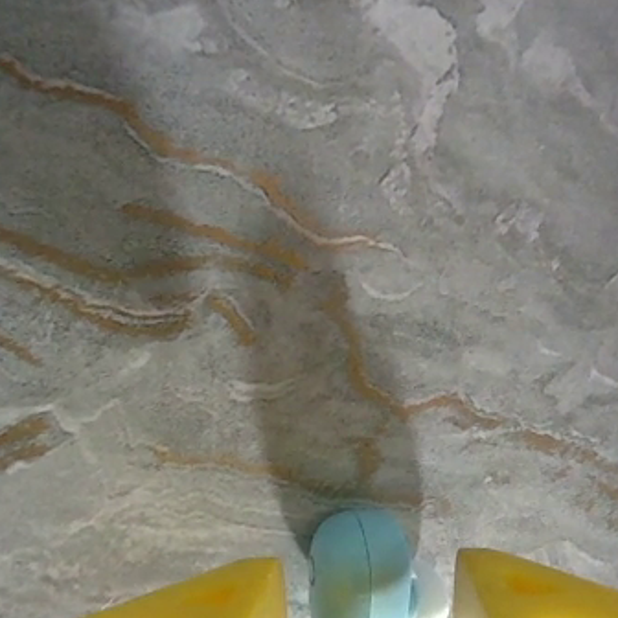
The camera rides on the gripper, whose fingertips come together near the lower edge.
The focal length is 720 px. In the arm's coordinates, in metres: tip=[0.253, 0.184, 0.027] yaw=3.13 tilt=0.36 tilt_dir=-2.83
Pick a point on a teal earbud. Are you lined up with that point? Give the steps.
Teal earbud: at (365, 583)
Going straight down, the gripper lands at: (363, 571)
Gap right in the image ≈ 0.000 m
Gap up in the image ≈ -0.001 m
Image right, in the arm's axes = (cos(yaw), sin(yaw)) = (cos(3.13), sin(3.13)) = (-1.000, 0.012)
Image up, in the arm's axes = (-sin(yaw), cos(yaw)) = (-0.012, -1.000)
Move = gap right * image right + gap up * image up = 0.000 * (-1.000, 0.012) + (-0.001) * (-0.012, -1.000) = (0.000, 0.001) m
Goal = tip + move = (0.253, 0.184) + (0.000, 0.001) = (0.253, 0.185) m
Distance to move = sqrt(0.000^2 + 0.001^2) = 0.001 m
Lined up (within 0.02 m)? 0.001 < 0.02, so yes
